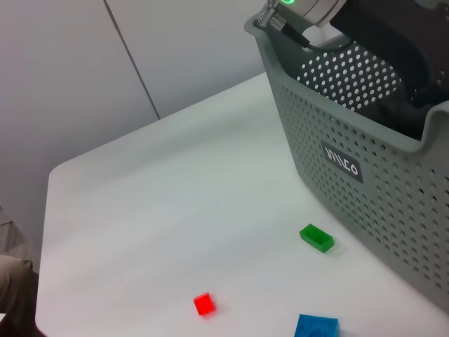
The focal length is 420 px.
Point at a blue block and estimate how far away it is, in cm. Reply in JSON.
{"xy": [311, 326], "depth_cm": 33.0}
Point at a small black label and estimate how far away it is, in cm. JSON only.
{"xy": [334, 156], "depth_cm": 35.0}
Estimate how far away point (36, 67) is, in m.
0.750
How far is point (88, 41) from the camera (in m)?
0.750
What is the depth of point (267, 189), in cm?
50.8
